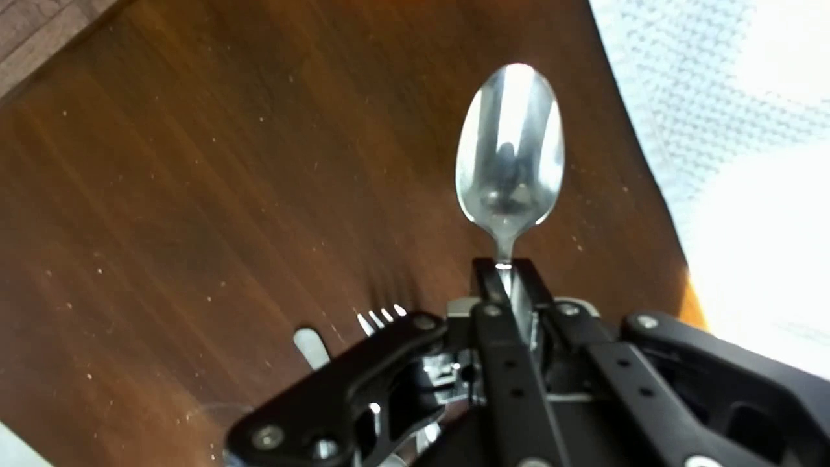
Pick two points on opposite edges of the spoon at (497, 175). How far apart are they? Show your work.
True size ≈ 3.6 cm
Edge pixels: (456, 168), (560, 188)
Apparent size = √((560 − 456)² + (188 − 168)²) = 106 px
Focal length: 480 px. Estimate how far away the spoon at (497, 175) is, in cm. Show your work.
Distance from the camera = focal length × true size / apparent size = 480 × 3.6 / 106 = 16.3 cm
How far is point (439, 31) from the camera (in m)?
0.19
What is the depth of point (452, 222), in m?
0.22
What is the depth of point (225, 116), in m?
0.21
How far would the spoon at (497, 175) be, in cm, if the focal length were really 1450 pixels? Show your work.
Distance from the camera = focal length × true size / apparent size = 1450 × 3.6 / 106 = 49.2 cm
